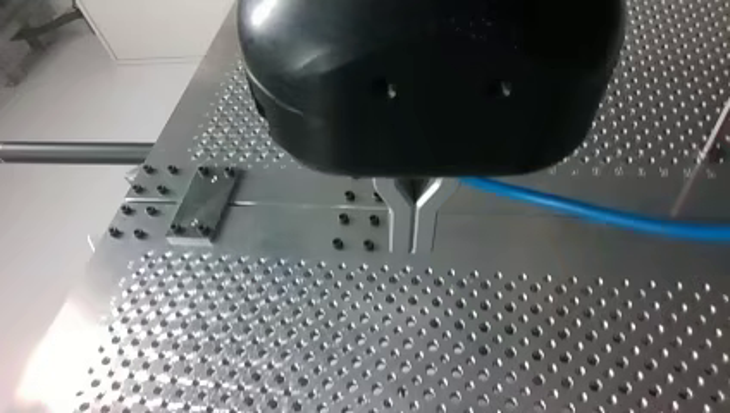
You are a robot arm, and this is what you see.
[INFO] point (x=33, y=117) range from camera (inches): 73.8
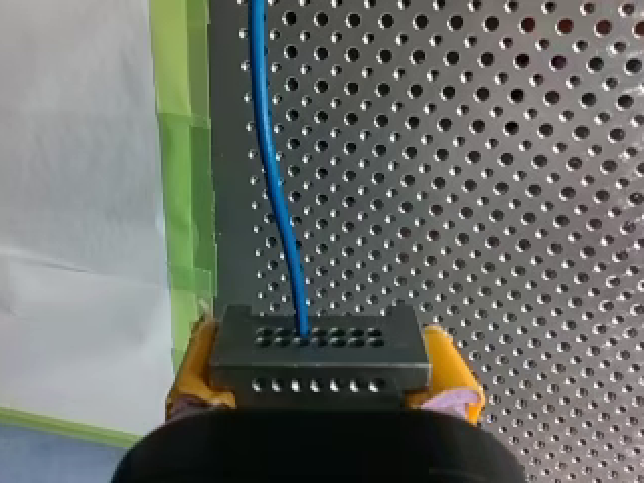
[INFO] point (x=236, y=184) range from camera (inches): 17.5
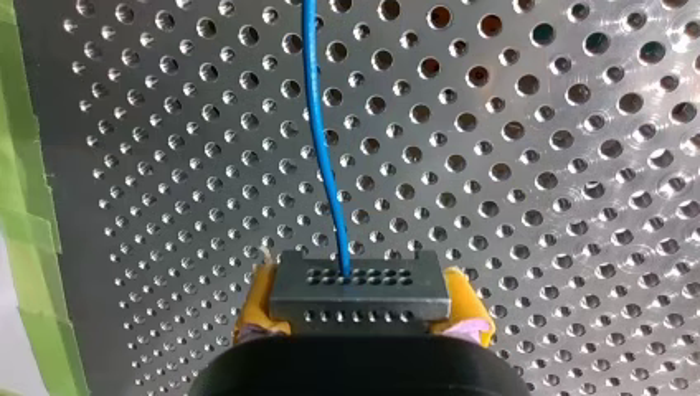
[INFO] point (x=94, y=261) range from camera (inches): 12.6
